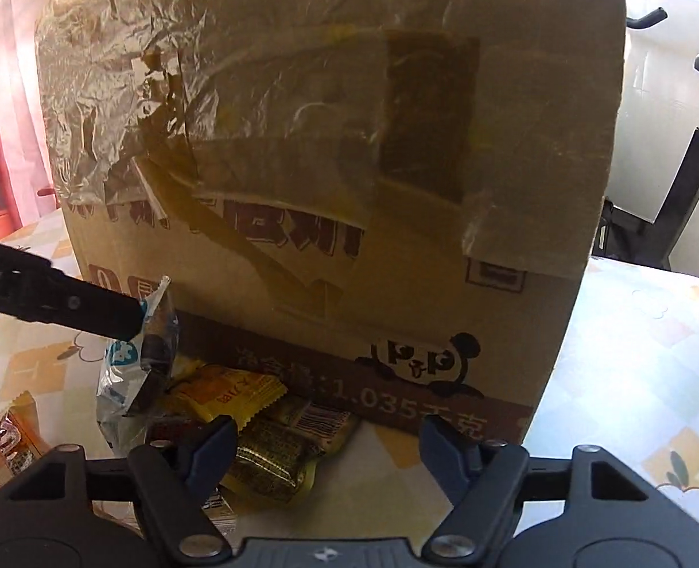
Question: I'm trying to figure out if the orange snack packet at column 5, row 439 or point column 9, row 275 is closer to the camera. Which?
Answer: Point column 9, row 275

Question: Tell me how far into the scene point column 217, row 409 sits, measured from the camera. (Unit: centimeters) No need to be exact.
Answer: 19 centimeters

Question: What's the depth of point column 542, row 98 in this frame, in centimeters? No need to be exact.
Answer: 11 centimeters

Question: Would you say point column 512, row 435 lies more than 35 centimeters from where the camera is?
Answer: No

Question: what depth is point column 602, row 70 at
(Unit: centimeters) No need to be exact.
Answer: 10 centimeters

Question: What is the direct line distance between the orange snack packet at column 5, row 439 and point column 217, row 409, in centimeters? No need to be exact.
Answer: 11 centimeters

